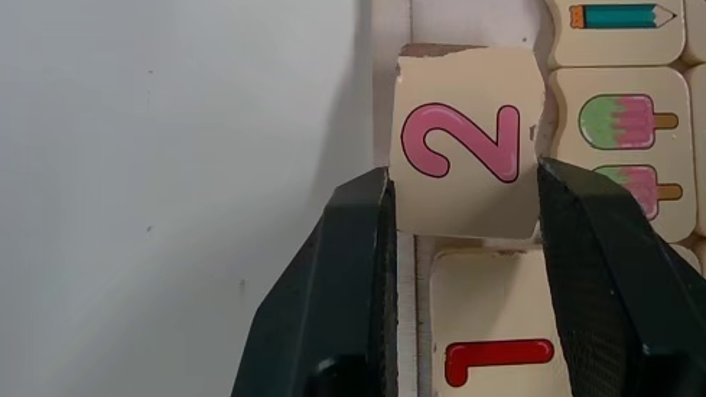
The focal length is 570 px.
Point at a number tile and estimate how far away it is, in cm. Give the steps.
Location: (467, 108)
Opposite edges: (461, 235), (471, 47)
Span in the image = sqrt((471 - 461)^2 + (235 - 47)^2) = 188 px
Real span ≈ 3.3 cm
Distance = focal length * real span / span in the image = 570 * 3.3 / 188 = 10.0 cm
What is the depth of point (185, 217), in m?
0.12
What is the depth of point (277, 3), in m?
0.12
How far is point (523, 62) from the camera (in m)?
0.10
